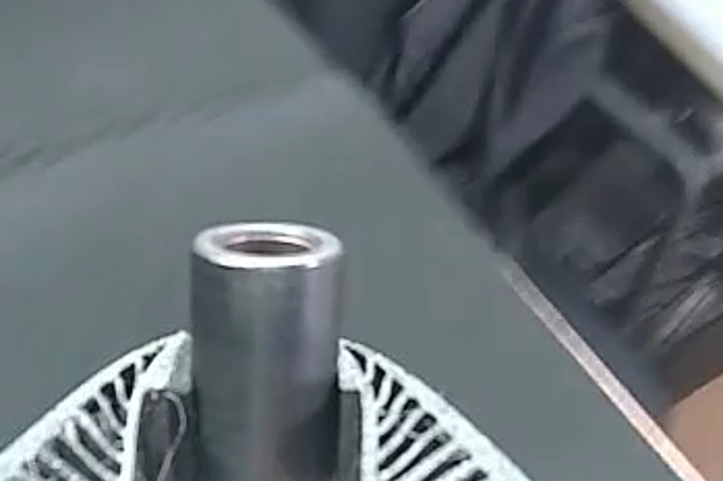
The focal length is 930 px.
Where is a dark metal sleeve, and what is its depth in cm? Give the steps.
Pixel: (266, 280)
Endpoints: (193, 381), (336, 381)
Apparent span = 336 - 193 = 143 px
Actual span ≈ 1.9 cm
Distance from the camera = focal length * actual span / apparent span = 930 * 1.9 / 143 = 12.4 cm
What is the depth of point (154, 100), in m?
0.436
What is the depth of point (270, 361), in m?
0.117
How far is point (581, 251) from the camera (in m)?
1.194
